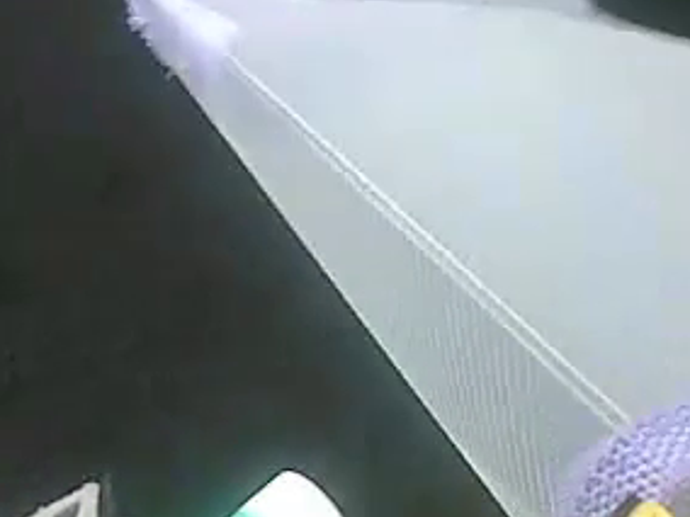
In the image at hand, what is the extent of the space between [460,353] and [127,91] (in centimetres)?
12.8

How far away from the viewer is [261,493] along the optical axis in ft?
0.693

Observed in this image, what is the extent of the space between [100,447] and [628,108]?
0.544 feet

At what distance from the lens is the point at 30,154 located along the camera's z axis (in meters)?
0.298

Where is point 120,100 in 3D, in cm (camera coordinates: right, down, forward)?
(-6.3, -4.5, 31.2)

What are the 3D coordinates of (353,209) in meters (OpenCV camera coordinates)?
(0.002, -0.012, 0.282)

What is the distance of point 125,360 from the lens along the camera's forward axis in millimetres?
252

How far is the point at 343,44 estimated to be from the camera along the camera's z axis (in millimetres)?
325

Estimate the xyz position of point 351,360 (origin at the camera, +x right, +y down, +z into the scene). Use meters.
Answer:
(0.001, 0.023, 0.253)

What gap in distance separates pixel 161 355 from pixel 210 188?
5.5 centimetres

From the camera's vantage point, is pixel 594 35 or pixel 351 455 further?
pixel 594 35

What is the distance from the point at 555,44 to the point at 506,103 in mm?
29

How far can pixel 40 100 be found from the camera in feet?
1.024

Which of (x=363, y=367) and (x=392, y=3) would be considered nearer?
(x=363, y=367)

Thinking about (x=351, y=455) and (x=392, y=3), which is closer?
(x=351, y=455)

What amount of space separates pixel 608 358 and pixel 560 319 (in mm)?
14

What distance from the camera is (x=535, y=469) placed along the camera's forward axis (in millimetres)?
232

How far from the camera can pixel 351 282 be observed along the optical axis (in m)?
0.266

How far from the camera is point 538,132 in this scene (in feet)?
0.984

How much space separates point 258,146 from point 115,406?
8.7 cm

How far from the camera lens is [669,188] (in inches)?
11.30
